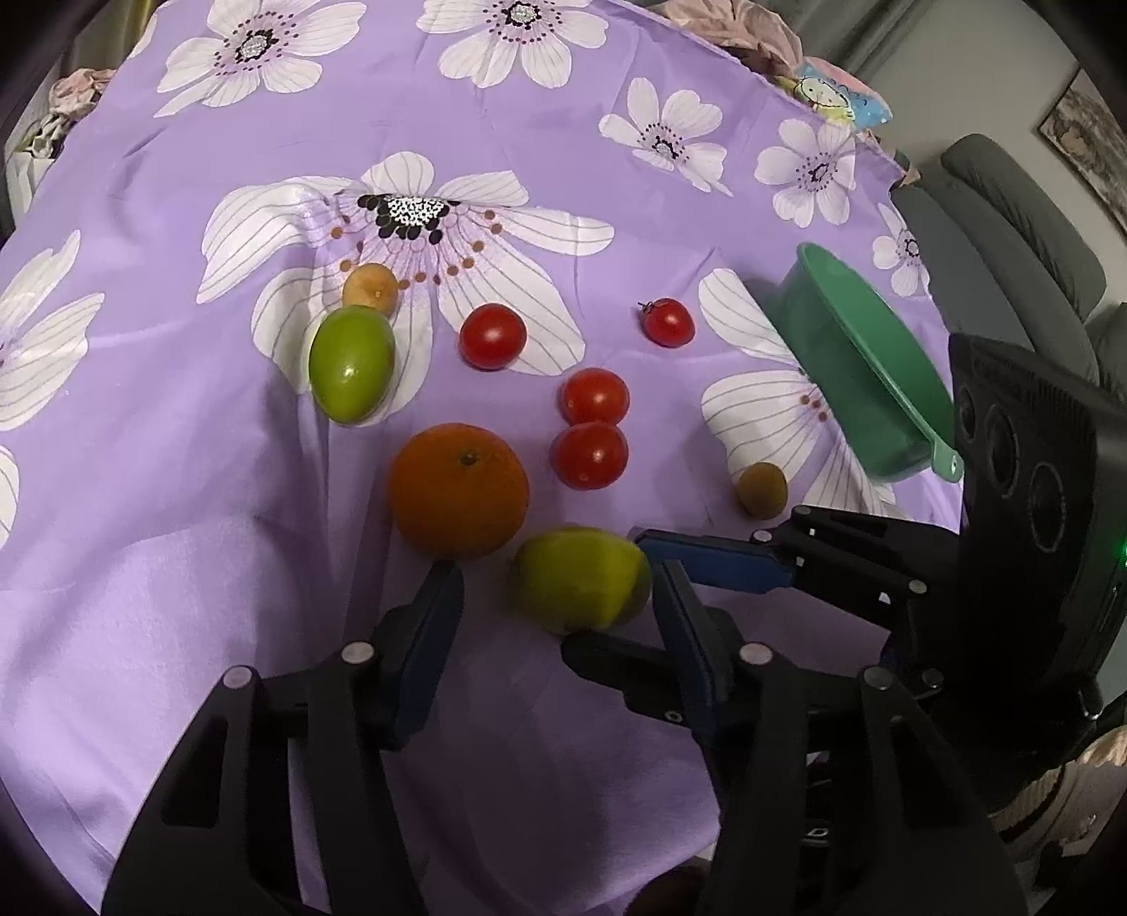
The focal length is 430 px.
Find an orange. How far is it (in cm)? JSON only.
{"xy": [458, 490], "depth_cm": 11.5}
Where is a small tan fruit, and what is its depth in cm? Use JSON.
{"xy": [370, 287], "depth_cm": 15.8}
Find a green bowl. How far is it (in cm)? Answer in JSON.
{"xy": [832, 367], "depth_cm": 22.2}
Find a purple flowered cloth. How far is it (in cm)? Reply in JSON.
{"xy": [212, 564], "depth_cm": 7.8}
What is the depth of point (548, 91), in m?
0.401
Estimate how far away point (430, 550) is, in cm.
12.0
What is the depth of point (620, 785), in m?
0.110
